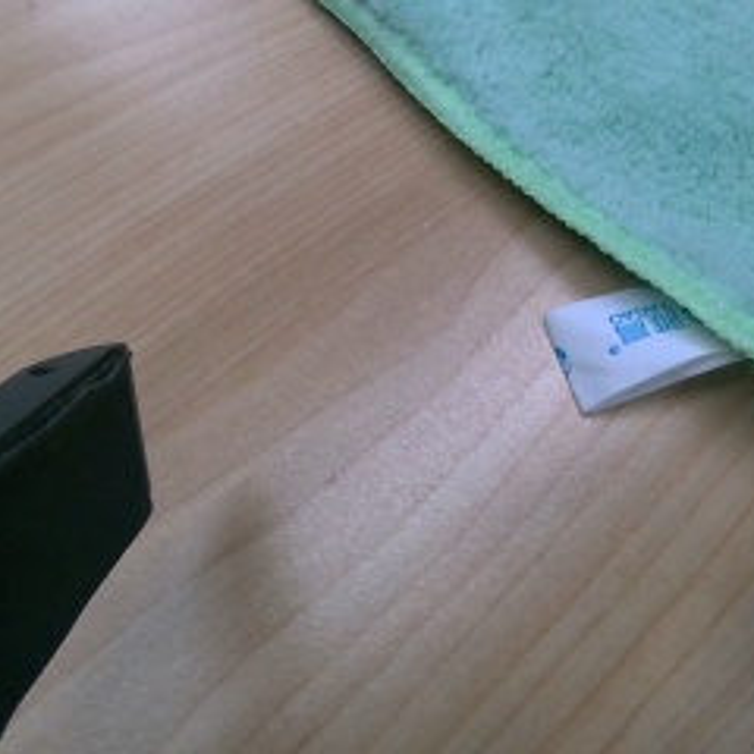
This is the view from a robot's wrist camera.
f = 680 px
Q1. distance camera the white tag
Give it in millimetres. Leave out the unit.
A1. 122

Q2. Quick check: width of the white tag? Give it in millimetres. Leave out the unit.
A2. 25

